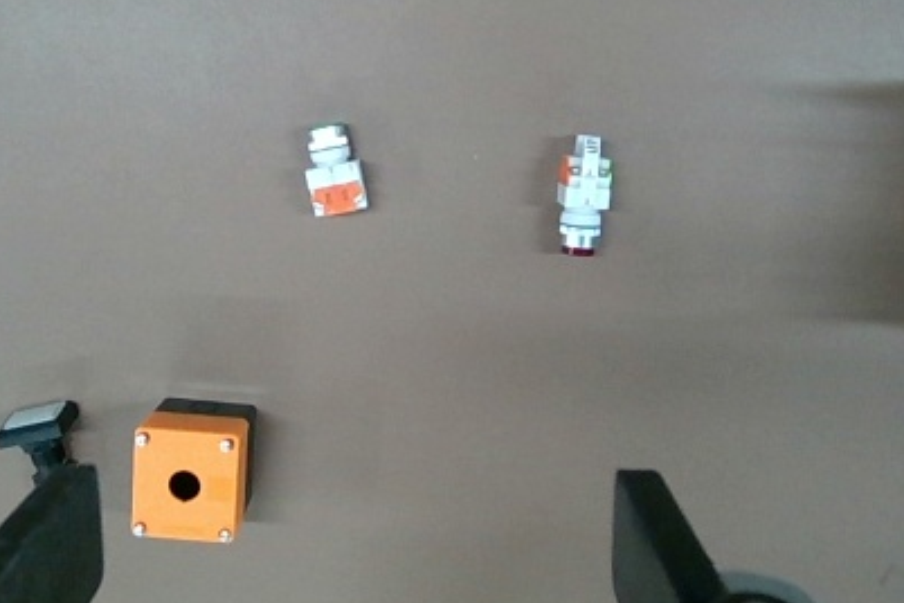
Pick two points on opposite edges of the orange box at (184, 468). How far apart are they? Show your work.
True size ≈ 7.9 cm
Edges: (133, 465), (249, 474)
Size in pixels = √((249 - 133)² + (474 - 465)²) = 116 px
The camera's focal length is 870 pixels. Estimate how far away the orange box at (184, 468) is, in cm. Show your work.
Depth = focal length × true size / size in pixels = 870 × 7.9 / 116 = 59.2 cm
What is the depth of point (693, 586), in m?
0.115
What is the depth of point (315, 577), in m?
0.660
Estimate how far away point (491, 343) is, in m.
0.642
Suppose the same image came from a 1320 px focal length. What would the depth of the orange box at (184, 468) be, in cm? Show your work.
Depth = focal length × true size / size in pixels = 1320 × 7.9 / 116 = 89.9 cm
